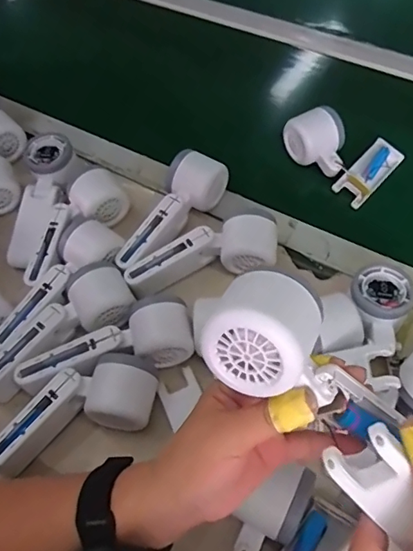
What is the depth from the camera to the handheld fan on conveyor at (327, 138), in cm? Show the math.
Opposite edges: (291, 118), (378, 187)
Actual size parallel to the image plane ≈ 13.5 cm
Apparent size = √((378 - 291)² + (187 - 118)²) = 111 px
Focal length ≈ 500 px
Depth = focal length · actual size / apparent size = 500 · 13.5 / 111 = 60.8 cm
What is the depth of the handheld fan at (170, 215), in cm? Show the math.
Opposite edges: (196, 150), (126, 269)
Actual size parallel to the image plane ≈ 15.1 cm
Apparent size = √((196 - 126)² + (269 - 150)²) = 138 px
Depth = focal length · actual size / apparent size = 500 · 15.1 / 138 = 54.7 cm
